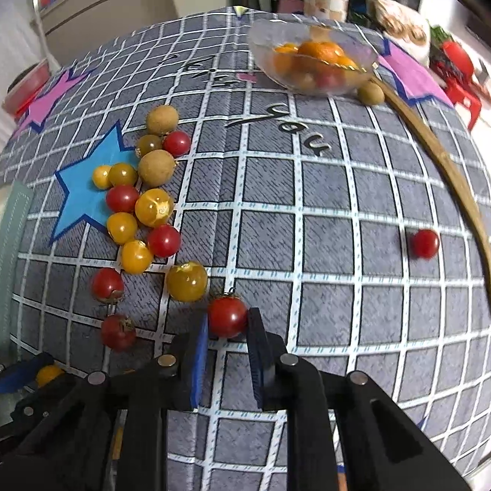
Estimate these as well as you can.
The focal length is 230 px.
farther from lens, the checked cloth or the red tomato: the checked cloth
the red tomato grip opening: 0.8 inches
